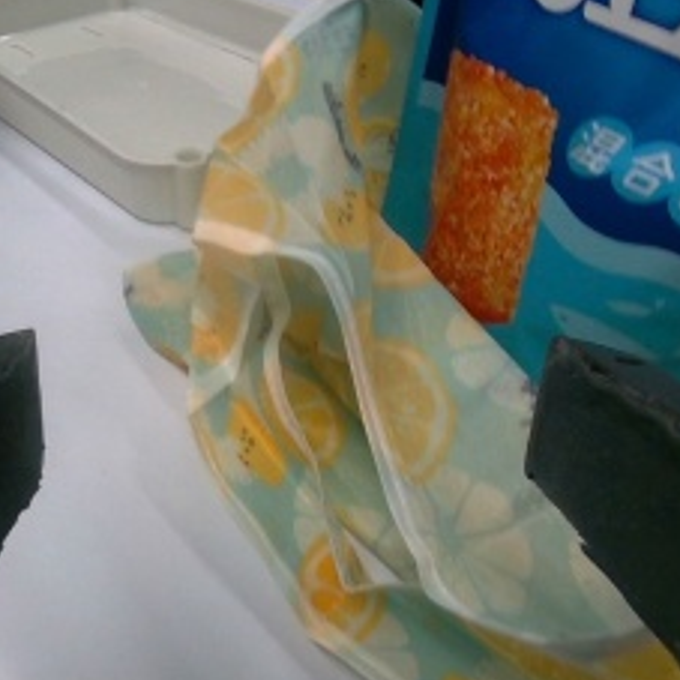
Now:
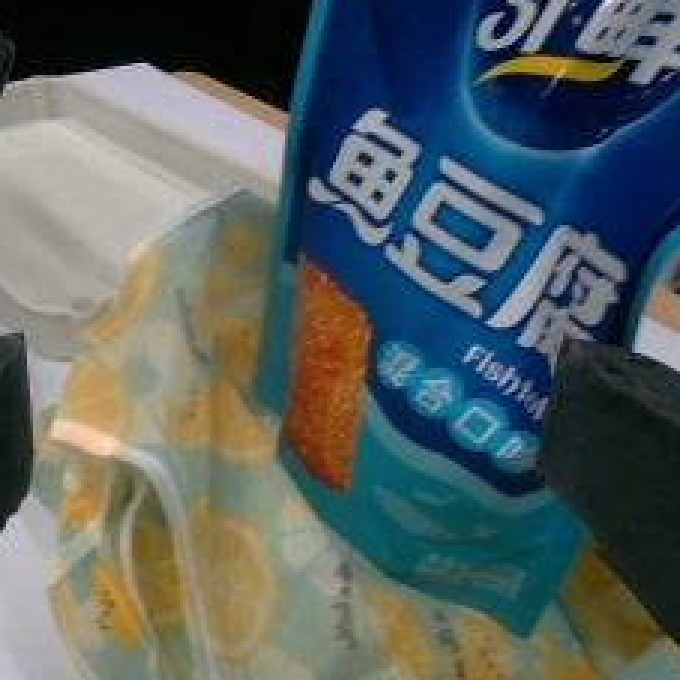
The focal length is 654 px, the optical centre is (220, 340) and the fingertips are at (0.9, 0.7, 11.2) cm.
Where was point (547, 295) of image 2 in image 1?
out of view
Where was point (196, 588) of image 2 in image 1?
[370, 396]
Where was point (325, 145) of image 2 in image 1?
out of view
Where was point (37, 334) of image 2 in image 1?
[138, 193]
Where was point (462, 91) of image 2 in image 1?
out of view
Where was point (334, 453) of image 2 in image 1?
[496, 278]
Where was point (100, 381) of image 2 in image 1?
[242, 184]
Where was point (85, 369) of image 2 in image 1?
[223, 174]
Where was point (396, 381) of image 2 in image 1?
[595, 168]
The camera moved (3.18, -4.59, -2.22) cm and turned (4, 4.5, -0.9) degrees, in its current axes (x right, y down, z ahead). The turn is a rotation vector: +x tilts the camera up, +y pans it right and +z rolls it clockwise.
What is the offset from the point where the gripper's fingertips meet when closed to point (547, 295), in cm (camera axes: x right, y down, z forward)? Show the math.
Match in image 1: out of view, so can't triangulate
Depth ≈ 17.8 cm
Right of the camera = (x − centre x) × depth ÷ focal length = (547 − 220) × 17.8 ÷ 654 = 8.9 cm
Down from the camera = (y − centre y) × depth ÷ focal length = (295 − 340) × 17.8 ÷ 654 = -1.2 cm
From the fingertips = (right, down, depth) − fingertips = (8.9, -1.2, 17.8) − (0.9, 0.7, 11.2) = (8.0, -1.9, 6.6) cm
Would closing now pinch that exact spot? no
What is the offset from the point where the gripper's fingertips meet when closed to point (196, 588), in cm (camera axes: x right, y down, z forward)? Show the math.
Match in image 1: (370, 396)
Lens distortion: small
With the camera's turn undone = (370, 396) rotated by (-4, -4.5, 0.9) degrees = (317, 443)
Disparity in y = 443 − 588 = -145 px
Pixels from centre = 443 − 340 = 103 px
Depth = (focal length × move down − pixels from centre × move ahead) ÷ disparity = (654 × (-4.59) − 103 × (-2.22)) ÷ (-145) = (-3001.86 − (-228.66)) ÷ (-145) = -2773.2 ÷ (-145) = 19.1 cm
Right of the camera = (x − centre x) × depth ÷ focal length = (196 − 220) × 19.1 ÷ 654 = -0.7 cm
Down from the camera = (y − centre y) × depth ÷ focal length = (588 − 340) × 19.1 ÷ 654 = 7.2 cm
From the fingertips = (right, down, depth) − fingertips = (-0.7, 7.2, 19.1) − (0.9, 0.7, 11.2) = (-1.6, 6.5, 7.9) cm
Would closing now pinch that exact spot? no
